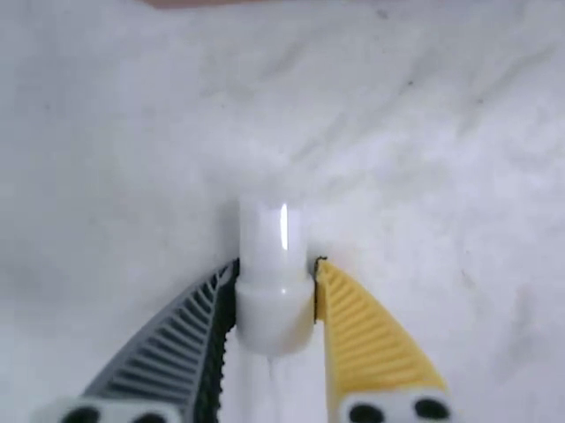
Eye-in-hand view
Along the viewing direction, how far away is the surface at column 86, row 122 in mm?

117mm

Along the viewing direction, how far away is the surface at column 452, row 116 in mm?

122mm

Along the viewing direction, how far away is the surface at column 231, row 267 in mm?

125mm

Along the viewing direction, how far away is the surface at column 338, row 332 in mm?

99mm

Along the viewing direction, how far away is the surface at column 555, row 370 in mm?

144mm

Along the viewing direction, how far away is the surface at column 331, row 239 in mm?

129mm

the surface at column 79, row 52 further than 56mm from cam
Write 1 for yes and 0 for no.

1

